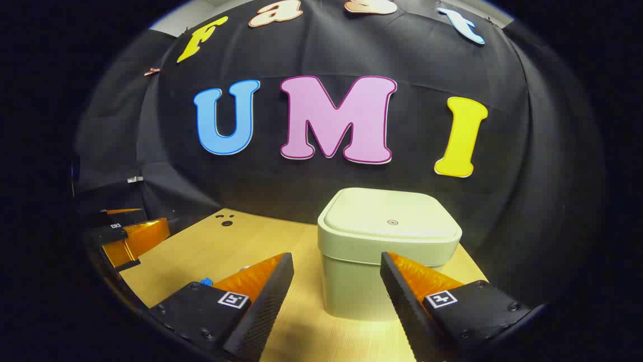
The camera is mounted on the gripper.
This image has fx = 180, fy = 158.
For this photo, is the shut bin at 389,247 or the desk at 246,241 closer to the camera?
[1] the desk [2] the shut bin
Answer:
2
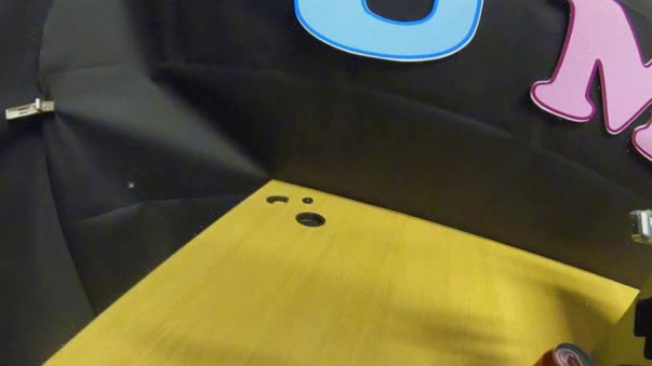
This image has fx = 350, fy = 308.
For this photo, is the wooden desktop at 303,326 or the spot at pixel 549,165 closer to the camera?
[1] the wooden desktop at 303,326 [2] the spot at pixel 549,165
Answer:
1
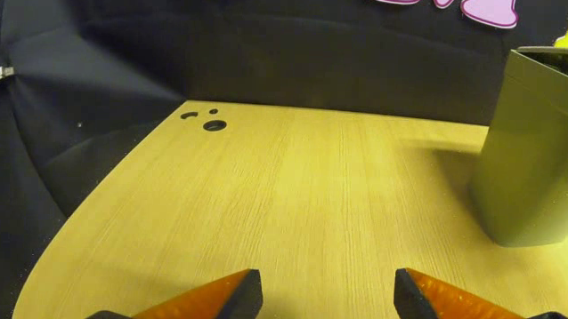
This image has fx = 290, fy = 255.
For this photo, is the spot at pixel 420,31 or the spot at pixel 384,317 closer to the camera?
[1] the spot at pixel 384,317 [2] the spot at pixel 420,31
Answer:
1
